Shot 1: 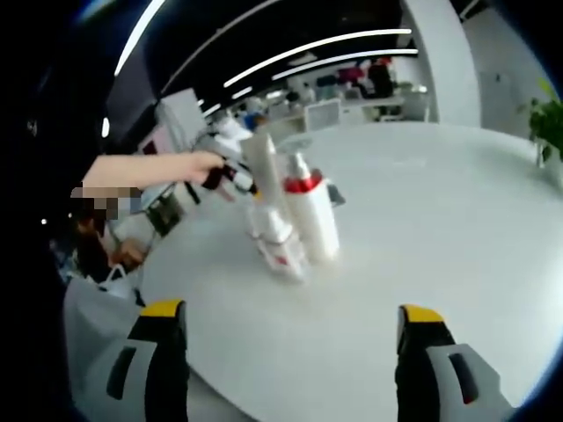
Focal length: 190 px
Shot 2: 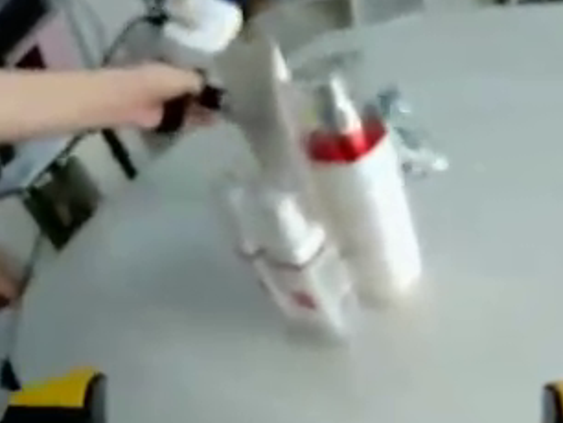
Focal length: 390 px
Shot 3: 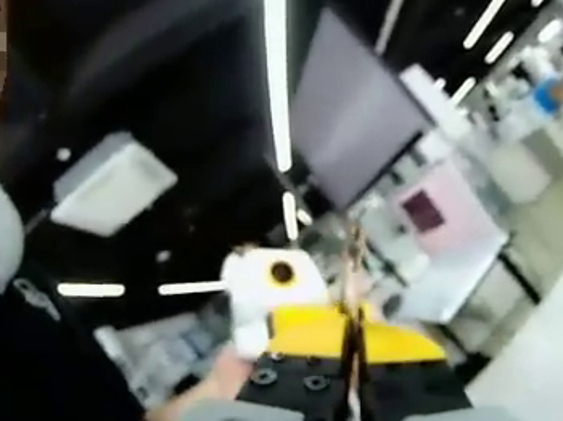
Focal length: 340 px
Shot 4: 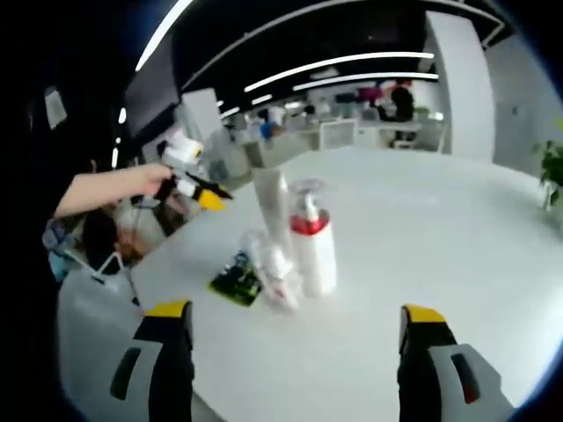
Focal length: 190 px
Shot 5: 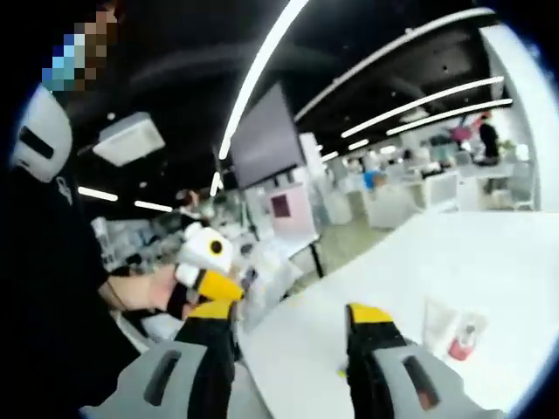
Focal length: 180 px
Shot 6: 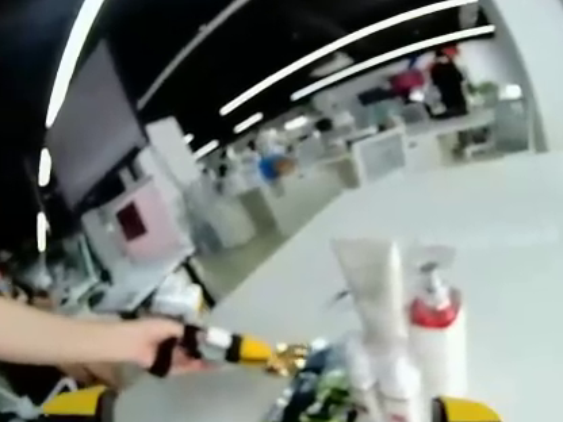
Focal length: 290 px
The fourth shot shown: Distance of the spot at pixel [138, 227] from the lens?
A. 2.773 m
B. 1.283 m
B
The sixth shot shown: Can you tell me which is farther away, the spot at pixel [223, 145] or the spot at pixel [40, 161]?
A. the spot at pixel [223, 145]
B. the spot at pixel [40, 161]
A
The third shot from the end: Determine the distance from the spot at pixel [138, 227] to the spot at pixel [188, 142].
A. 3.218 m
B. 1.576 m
B
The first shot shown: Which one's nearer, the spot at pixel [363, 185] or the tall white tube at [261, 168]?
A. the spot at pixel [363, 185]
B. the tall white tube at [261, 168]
B
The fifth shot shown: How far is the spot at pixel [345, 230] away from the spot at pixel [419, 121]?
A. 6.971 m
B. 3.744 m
B
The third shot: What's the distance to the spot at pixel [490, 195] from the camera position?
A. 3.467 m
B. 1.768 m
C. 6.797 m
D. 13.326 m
A
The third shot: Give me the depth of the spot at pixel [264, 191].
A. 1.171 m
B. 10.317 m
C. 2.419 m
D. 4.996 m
D
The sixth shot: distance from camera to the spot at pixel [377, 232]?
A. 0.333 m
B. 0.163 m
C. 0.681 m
C
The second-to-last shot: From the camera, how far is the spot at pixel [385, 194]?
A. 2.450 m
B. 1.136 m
A
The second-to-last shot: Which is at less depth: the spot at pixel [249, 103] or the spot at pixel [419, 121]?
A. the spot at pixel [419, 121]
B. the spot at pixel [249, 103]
B
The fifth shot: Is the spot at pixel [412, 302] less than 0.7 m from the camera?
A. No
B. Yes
B
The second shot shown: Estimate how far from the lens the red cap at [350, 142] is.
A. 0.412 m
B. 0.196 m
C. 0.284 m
B
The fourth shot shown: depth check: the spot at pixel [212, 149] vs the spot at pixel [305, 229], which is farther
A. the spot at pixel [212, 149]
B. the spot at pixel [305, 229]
A
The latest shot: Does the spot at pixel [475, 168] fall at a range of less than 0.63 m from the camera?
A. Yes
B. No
B
